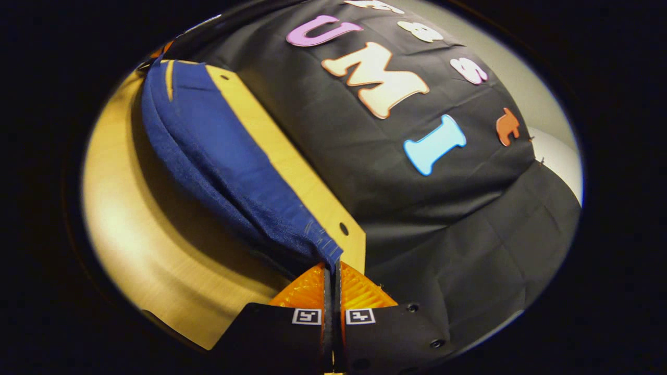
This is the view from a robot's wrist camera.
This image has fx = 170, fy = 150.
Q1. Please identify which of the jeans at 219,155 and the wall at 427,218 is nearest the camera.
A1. The jeans, by the look of it.

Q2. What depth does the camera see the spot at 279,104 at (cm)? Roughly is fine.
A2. It's 54 centimeters away.

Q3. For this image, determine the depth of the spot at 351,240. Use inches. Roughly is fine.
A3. It's 22 inches away.

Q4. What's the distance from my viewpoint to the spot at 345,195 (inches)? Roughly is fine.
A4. Around 27 inches.

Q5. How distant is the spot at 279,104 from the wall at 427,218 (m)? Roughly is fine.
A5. Looks like 0.86 meters.

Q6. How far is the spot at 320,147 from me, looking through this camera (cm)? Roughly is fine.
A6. Roughly 59 centimeters from the viewpoint.

